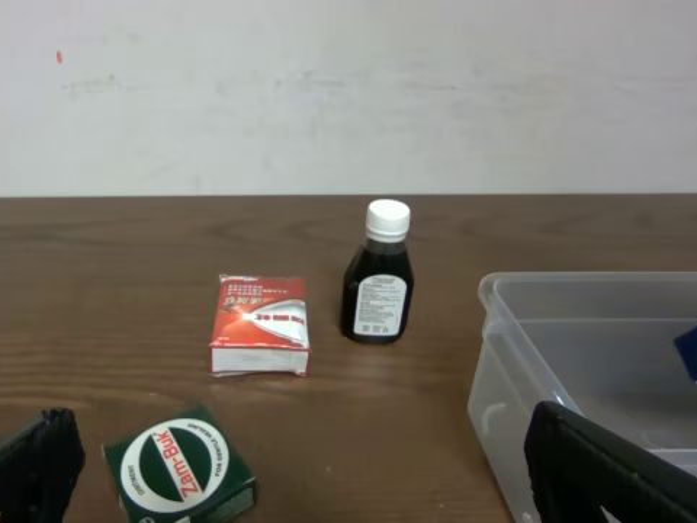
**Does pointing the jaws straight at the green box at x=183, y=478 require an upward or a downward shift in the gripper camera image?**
down

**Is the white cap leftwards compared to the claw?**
no

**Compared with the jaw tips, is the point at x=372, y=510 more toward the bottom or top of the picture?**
bottom

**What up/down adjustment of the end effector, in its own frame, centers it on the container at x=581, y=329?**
down: 3.6 in

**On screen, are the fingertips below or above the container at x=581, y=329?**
below

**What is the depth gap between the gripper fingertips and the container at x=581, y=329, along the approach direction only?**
6.7 in

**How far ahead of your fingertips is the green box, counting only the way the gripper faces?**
3.8 in

